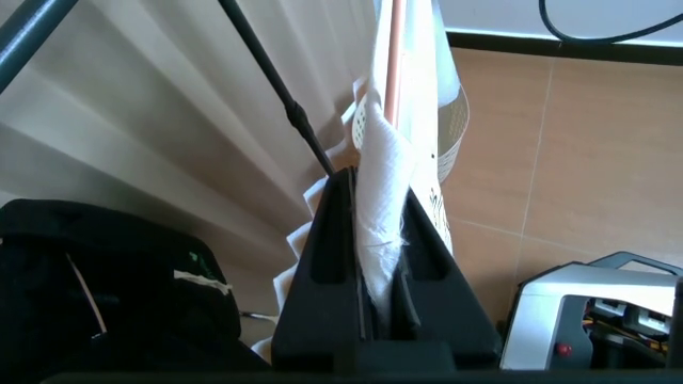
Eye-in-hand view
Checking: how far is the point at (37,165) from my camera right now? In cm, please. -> It's 48.3 centimetres away.
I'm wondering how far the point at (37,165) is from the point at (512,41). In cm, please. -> Best guess: 163.2 centimetres.
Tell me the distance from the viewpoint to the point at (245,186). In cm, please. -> I'd say 99.2 centimetres.
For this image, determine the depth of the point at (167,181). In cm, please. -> I'd say 72.3 centimetres.
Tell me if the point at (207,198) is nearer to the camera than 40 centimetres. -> No
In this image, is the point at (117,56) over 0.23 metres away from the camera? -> Yes
